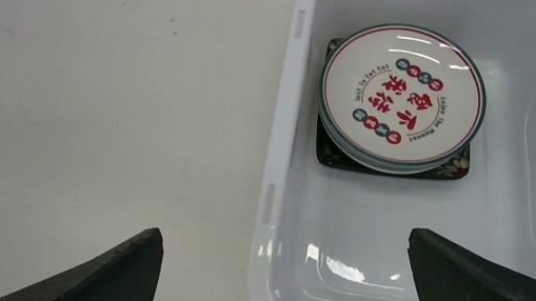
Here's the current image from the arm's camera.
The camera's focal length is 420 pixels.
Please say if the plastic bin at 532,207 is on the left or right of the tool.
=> right
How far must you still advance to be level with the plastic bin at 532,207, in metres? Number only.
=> 0.205
